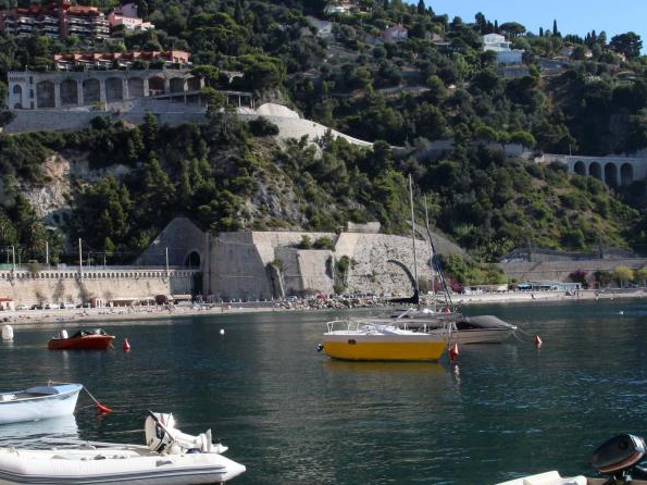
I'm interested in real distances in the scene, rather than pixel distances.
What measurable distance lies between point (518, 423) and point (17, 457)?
13905mm

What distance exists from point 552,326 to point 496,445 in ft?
161

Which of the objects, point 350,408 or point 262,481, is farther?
point 350,408

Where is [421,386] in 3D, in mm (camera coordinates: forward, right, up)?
(37899, 3604, -5330)

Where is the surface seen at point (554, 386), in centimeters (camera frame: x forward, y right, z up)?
(3626, 808, -508)

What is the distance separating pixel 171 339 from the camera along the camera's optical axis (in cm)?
6845

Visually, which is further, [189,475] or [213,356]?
[213,356]

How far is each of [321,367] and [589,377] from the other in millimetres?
12397

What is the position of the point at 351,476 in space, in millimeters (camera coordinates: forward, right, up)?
(21273, 593, -4898)

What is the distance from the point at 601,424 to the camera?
89.6 feet

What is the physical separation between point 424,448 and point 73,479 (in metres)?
8.73

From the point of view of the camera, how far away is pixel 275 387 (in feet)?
127

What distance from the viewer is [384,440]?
25728 mm

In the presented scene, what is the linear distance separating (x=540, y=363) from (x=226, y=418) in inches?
733

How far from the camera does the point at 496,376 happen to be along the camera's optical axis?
40.3m

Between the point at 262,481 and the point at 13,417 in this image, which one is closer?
the point at 262,481

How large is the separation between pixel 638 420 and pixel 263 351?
1191 inches

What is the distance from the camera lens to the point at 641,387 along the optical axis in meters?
35.3

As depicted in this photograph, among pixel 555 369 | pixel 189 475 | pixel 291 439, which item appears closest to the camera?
pixel 189 475

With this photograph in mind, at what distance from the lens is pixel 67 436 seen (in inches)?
1099

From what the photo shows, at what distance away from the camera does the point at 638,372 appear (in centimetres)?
4039

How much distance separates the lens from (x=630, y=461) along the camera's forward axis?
52.9 ft

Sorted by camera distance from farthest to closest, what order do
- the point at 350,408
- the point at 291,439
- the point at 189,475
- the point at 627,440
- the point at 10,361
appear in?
1. the point at 10,361
2. the point at 350,408
3. the point at 291,439
4. the point at 189,475
5. the point at 627,440
